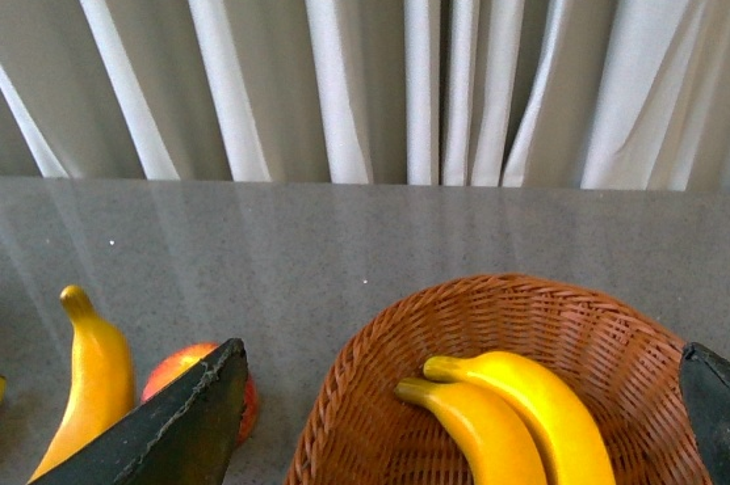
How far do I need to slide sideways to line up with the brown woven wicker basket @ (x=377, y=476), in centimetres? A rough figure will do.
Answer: left: 3 cm
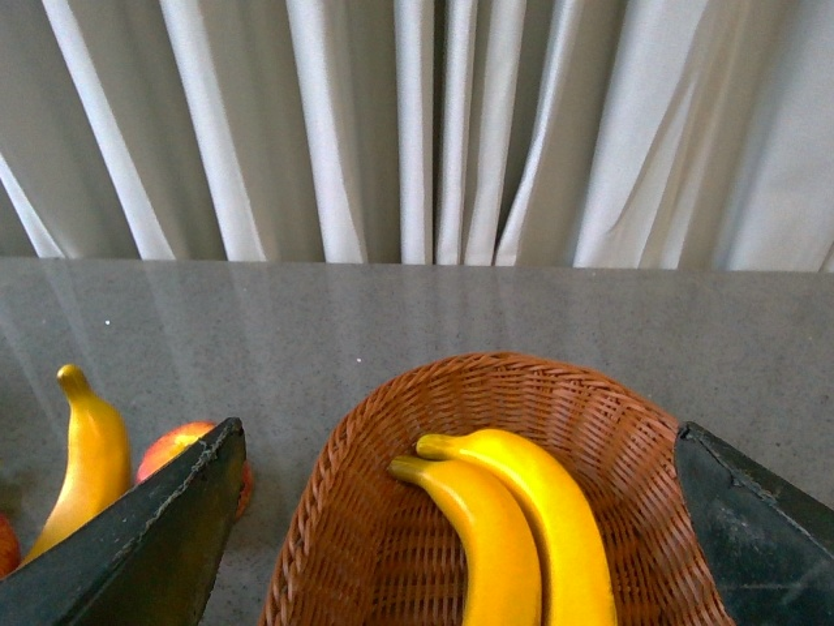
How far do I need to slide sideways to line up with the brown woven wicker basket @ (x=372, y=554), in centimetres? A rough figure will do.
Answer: left: 4 cm
